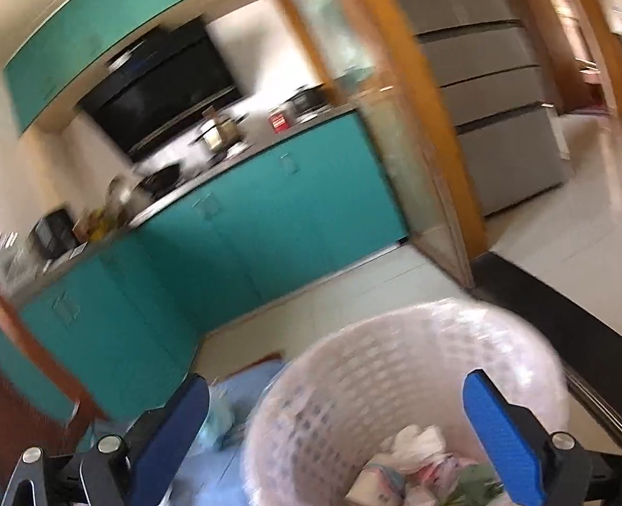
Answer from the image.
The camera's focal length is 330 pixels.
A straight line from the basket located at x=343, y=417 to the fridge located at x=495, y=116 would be 1.564 meters long.
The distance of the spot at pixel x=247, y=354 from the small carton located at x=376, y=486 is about 1.181 meters.
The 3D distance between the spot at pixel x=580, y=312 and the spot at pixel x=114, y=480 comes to 1.072 meters.
